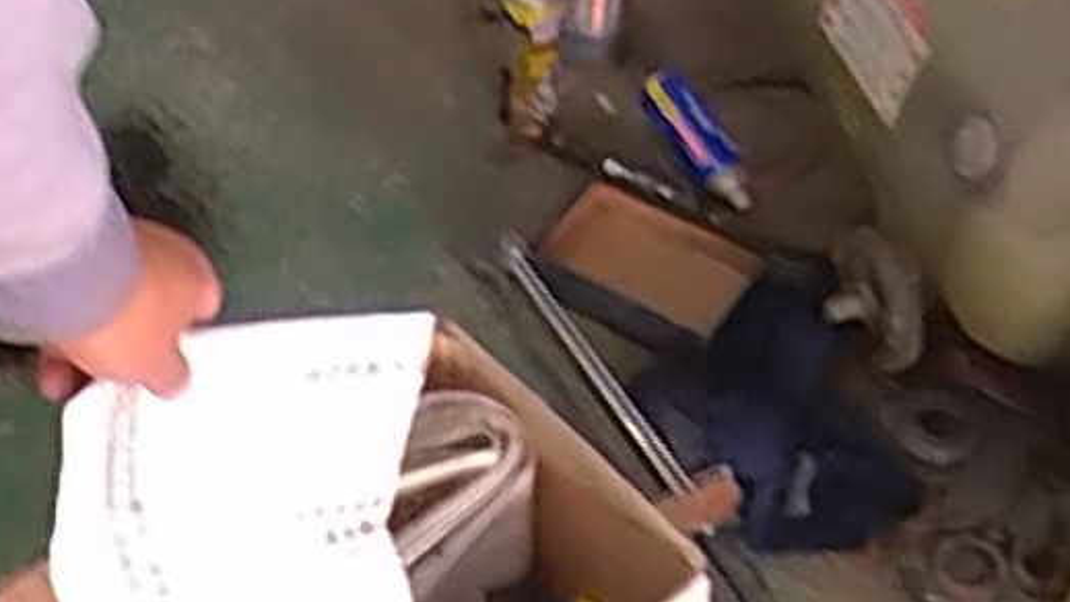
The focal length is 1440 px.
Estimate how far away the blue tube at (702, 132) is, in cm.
159.8
